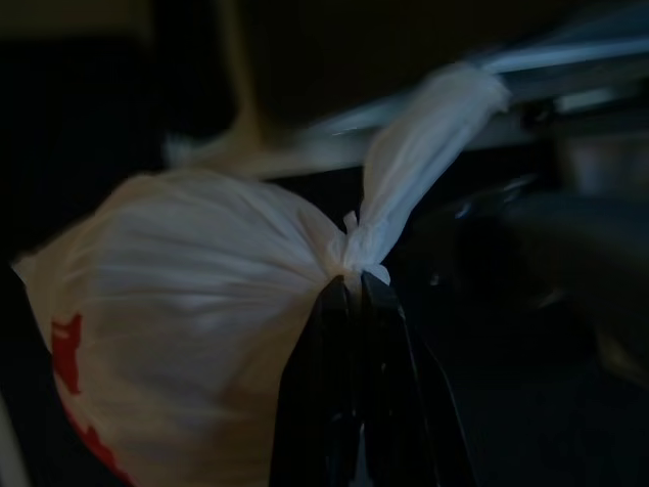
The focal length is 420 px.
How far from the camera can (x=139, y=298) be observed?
0.390ft

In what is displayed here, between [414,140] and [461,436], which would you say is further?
[414,140]

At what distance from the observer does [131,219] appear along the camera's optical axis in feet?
0.439

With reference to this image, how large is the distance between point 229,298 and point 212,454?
4.1 centimetres

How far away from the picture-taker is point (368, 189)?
0.120 metres

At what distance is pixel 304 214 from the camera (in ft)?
0.427

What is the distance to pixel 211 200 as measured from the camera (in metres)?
0.137

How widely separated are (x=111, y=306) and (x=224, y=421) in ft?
0.151

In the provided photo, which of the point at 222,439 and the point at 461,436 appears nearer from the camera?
the point at 461,436

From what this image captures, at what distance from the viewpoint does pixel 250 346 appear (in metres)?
0.114

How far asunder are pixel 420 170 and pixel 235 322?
6.8cm

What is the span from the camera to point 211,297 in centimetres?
12.0

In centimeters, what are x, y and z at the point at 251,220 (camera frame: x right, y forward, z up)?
(-2.3, 13.0, 0.7)

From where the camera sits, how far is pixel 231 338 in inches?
4.50

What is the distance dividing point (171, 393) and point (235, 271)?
3.7cm

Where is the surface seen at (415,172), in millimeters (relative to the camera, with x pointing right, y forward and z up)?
(26, 119, 20)

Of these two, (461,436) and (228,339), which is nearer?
(461,436)

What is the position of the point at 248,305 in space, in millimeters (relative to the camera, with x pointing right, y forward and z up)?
(-21, 119, -18)

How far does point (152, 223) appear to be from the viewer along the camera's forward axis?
133 mm
